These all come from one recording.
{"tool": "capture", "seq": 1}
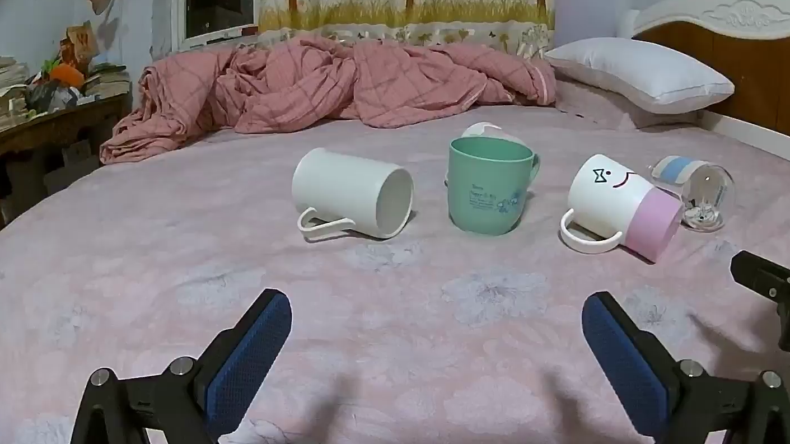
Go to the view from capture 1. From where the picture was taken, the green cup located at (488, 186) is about 334 mm away.
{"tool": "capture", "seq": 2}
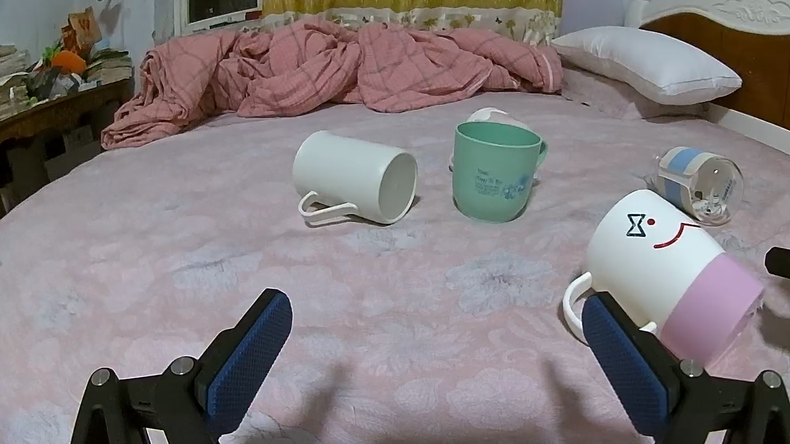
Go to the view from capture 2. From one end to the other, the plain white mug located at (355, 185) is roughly 133 mm.
